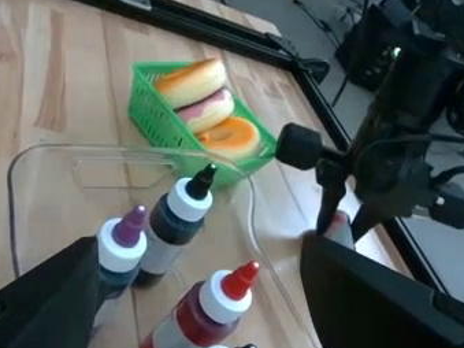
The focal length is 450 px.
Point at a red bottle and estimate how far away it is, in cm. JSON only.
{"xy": [200, 324], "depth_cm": 25.4}
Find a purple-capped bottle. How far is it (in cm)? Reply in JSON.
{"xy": [121, 234], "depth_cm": 23.7}
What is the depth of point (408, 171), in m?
0.373
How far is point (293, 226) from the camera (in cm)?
48.8
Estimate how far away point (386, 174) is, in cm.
37.5
